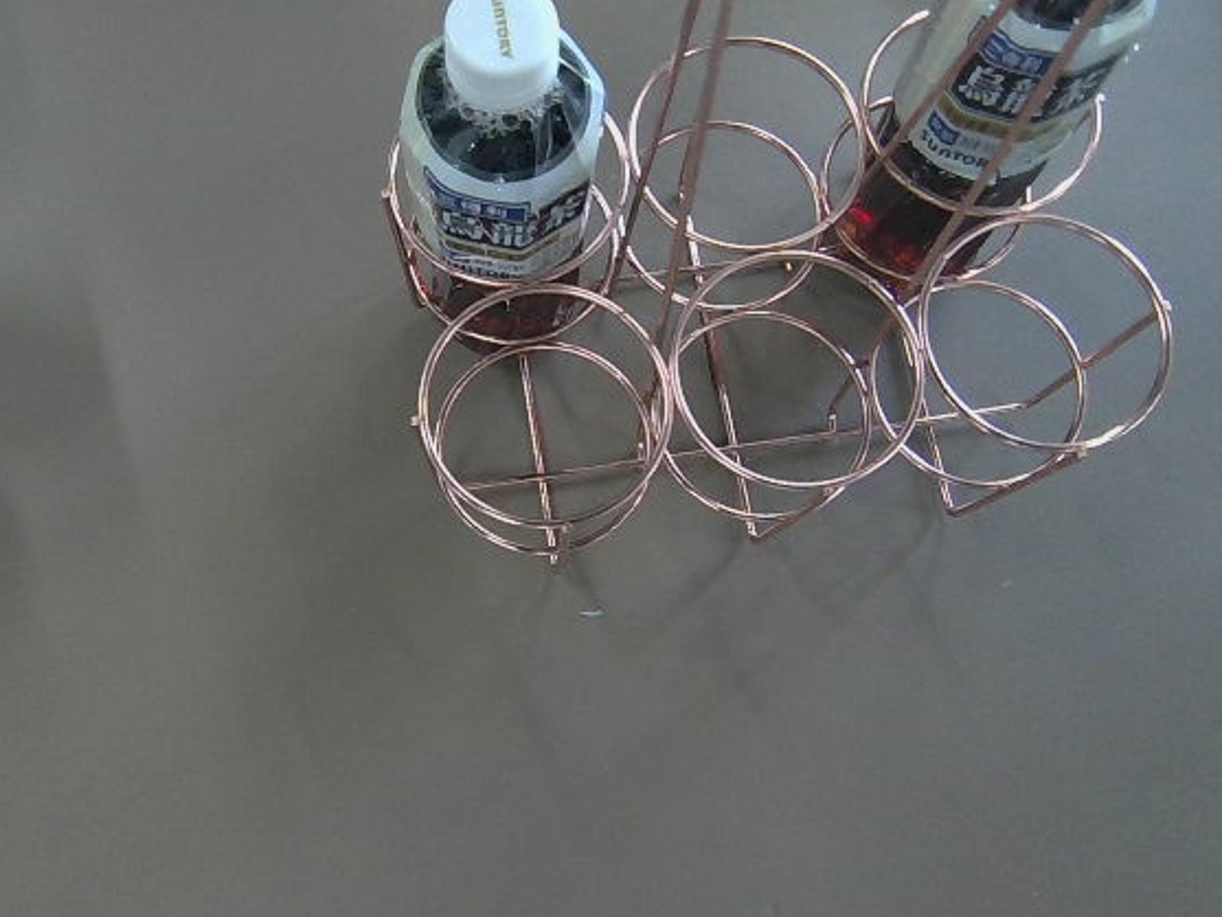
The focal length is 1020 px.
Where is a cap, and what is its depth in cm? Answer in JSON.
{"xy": [503, 20], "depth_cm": 26.1}
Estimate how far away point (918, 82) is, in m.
0.357
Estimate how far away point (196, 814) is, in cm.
42.4
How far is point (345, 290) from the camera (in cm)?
47.6
